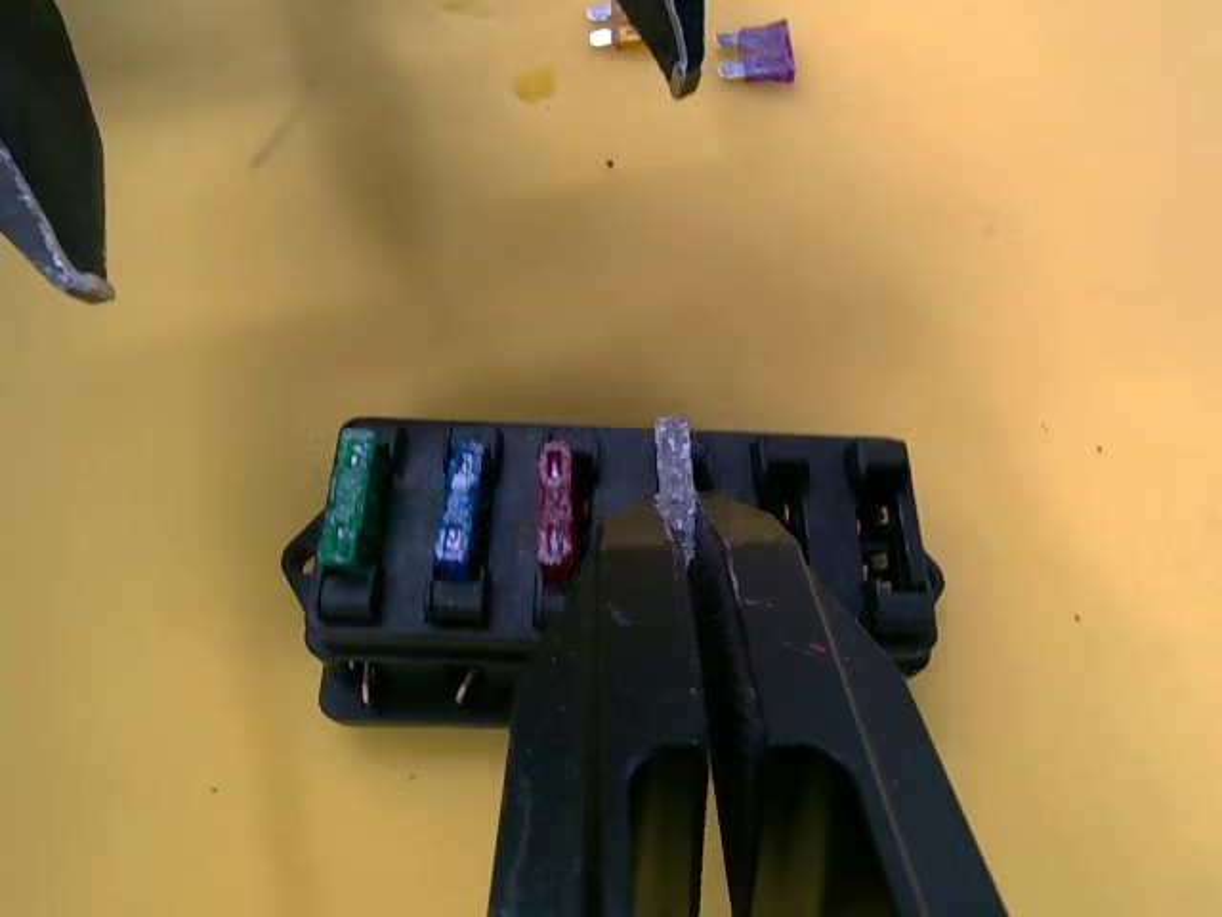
If the robot clears objects from left to right in the image, which does it pick first, the purple fuse at (766, 52) or the blue fuse at (455, 553)?
the blue fuse
Counting pixel columns from the left edge, does the red fuse at (562, 507) sit in a lower-numbered column than the purple fuse at (766, 52)?
yes
Moving straight at a fixed speed, which of the purple fuse at (766, 52) or the blue fuse at (455, 553) would take the camera more seconds to touch?
the purple fuse
